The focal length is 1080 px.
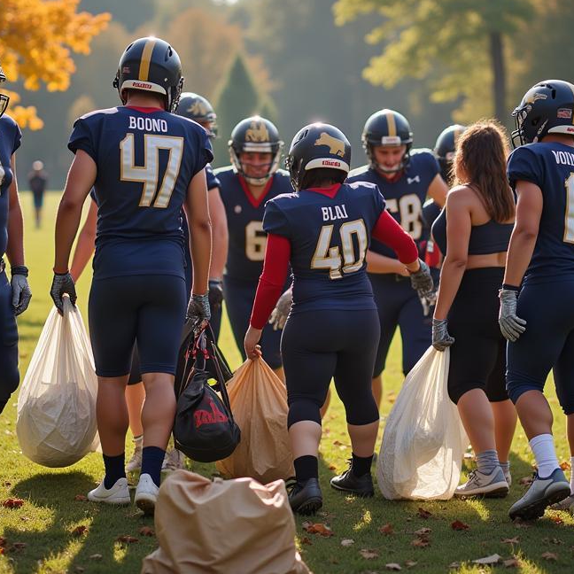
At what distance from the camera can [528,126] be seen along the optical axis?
6.28 metres

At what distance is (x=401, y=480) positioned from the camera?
6452mm

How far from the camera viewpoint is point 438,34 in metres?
41.3

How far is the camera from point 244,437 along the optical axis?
256 inches

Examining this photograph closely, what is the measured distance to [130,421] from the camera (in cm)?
774

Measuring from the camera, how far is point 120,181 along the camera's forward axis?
5.81m

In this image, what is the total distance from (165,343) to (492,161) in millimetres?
2288

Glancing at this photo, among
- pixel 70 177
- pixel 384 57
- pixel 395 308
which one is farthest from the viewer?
pixel 384 57

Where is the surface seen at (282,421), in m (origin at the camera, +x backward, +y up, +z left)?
(-6.55, -0.81, 0.03)

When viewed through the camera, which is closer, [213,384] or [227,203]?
[213,384]

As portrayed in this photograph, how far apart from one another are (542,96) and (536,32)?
47101 mm

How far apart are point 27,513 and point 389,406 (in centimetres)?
451

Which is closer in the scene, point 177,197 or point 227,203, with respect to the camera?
point 177,197

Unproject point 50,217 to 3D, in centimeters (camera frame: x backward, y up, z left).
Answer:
(-4514, 290, 987)

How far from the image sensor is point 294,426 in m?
6.24

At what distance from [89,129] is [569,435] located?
3.19 m

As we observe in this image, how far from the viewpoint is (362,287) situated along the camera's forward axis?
6.33 metres

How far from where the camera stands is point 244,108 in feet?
204

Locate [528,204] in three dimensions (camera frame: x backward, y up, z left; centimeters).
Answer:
(-588, 45, -132)

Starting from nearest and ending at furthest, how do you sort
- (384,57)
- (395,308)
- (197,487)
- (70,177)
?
(197,487)
(70,177)
(395,308)
(384,57)

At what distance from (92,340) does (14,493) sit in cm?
122

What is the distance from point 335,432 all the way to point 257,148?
2527 millimetres

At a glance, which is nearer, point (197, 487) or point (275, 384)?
point (197, 487)
